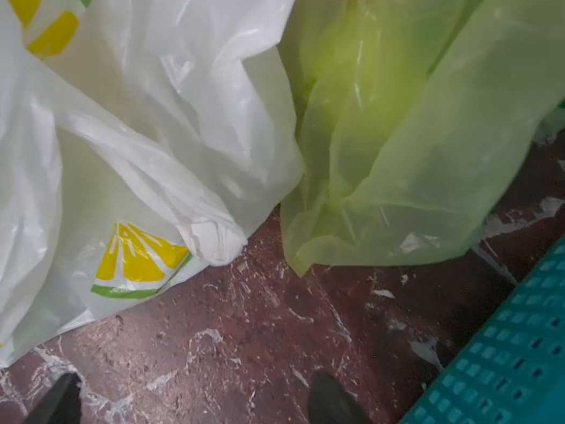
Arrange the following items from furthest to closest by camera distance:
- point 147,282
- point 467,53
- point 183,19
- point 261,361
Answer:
point 261,361 → point 147,282 → point 467,53 → point 183,19

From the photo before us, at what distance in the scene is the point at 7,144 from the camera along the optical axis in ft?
0.240

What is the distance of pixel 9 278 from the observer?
9.1 cm

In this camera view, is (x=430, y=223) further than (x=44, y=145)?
Yes

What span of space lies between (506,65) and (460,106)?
0.052ft

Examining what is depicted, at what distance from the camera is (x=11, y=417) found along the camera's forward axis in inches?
8.16

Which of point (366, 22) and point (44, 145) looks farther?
point (366, 22)

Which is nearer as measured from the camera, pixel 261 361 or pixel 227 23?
pixel 227 23

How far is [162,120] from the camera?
0.116 m

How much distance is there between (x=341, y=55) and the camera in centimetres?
16.1

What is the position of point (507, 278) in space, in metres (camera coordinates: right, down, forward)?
(0.121, 0.034, 0.244)

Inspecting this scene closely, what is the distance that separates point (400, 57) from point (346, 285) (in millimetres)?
130

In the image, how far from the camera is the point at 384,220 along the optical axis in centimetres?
16.9

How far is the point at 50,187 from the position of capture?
0.286ft

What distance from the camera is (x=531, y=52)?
122mm

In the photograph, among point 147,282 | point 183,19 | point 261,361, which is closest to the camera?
point 183,19

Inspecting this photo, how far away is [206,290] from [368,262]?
0.098 m

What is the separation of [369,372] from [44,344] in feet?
0.658

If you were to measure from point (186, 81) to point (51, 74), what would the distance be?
45mm

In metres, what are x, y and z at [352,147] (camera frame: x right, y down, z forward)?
(0.029, -0.027, 0.171)

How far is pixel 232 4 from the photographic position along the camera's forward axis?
0.343 ft

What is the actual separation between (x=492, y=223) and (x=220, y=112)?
0.616 ft

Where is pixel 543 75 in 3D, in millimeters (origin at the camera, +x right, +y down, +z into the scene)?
(74, -38, 127)
